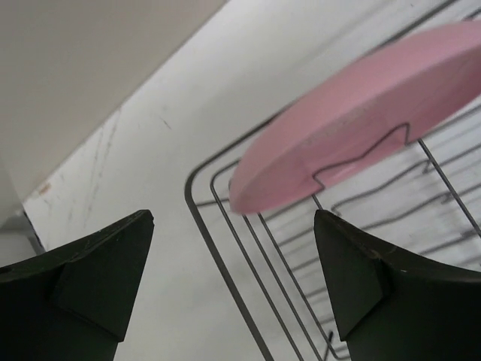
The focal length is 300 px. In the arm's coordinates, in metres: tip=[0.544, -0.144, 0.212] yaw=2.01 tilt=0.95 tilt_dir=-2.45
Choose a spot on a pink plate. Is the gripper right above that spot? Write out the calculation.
Pink plate: at (361, 144)
Going straight down, the gripper lands at: (280, 204)
Gap right in the picture ≈ 0.067 m
Gap up in the picture ≈ 0.048 m
Picture right, in the arm's axes = (cos(yaw), sin(yaw)) = (cos(2.01), sin(2.01)) = (-0.425, 0.905)
Picture up, in the arm's axes = (-sin(yaw), cos(yaw)) = (-0.905, -0.425)
Move = gap right * picture right + gap up * picture up = 0.067 * (-0.425, 0.905) + 0.048 * (-0.905, -0.425) = (-0.072, 0.040) m
Target = tip + move = (0.544, -0.144) + (-0.072, 0.040) = (0.472, -0.104) m
Length of the move = sqrt((-0.072)^2 + 0.040^2) = 0.082 m
Lined up (within 0.02 m)? 0.082 >= 0.02, so no
